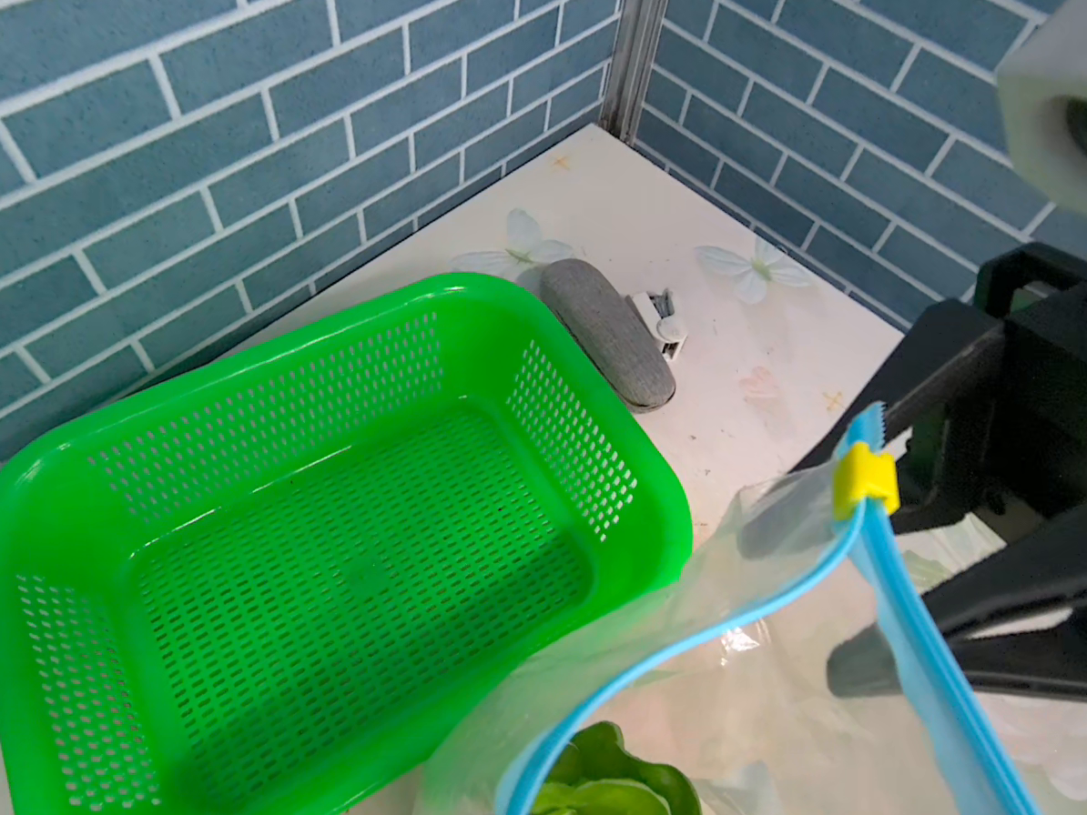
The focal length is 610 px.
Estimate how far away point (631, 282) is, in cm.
58.4
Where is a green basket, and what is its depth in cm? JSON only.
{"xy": [279, 556], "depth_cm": 43.3}
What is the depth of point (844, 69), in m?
0.544
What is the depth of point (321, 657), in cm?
40.4
